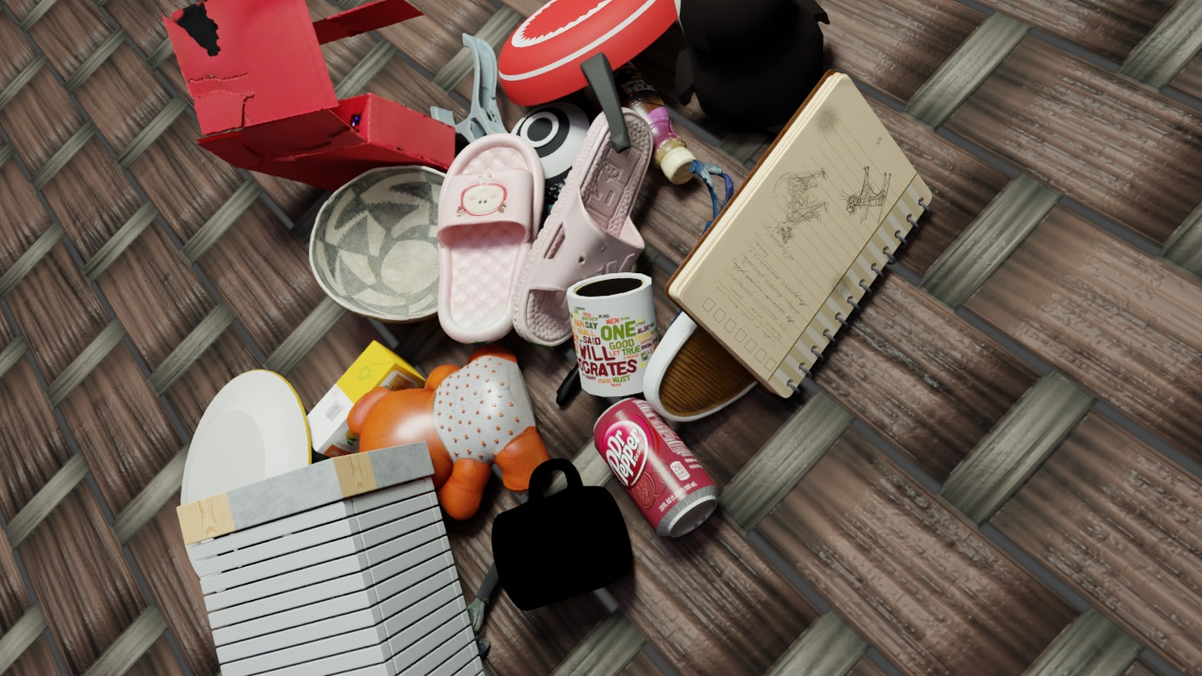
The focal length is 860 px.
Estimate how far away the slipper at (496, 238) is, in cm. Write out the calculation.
Edges: (493, 134), (484, 343)
Physical size parallel to the image plane ≈ 20.2 cm
Size in the image = sqrt((493 - 484)^2 + (343 - 134)^2) = 209 px
Distance from the camera = focal length * physical size / size in the image = 860 * 20.2 / 209 = 83.1 cm
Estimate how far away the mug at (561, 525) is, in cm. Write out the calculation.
Edges: (545, 460), (587, 593)
Physical size parallel to the image plane ≈ 11.9 cm
Size in the image = sqrt((587 - 545)^2 + (593 - 460)^2) = 139 px
Distance from the camera = focal length * physical size / size in the image = 860 * 11.9 / 139 = 73.6 cm
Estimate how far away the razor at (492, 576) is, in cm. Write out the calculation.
Edges: (517, 494), (480, 657)
Physical size parallel to the image plane ≈ 15.0 cm
Size in the image = sqrt((517 - 480)^2 + (657 - 494)^2) = 167 px
Distance from the camera = focal length * physical size / size in the image = 860 * 15.0 / 167 = 77.2 cm
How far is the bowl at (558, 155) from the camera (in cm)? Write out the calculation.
Edges: (593, 112), (547, 210)
Physical size parallel to the image plane ≈ 11.4 cm
Size in the image = sqrt((593 - 547)^2 + (210 - 112)^2) = 108 px
Distance from the camera = focal length * physical size / size in the image = 860 * 11.4 / 108 = 90.8 cm
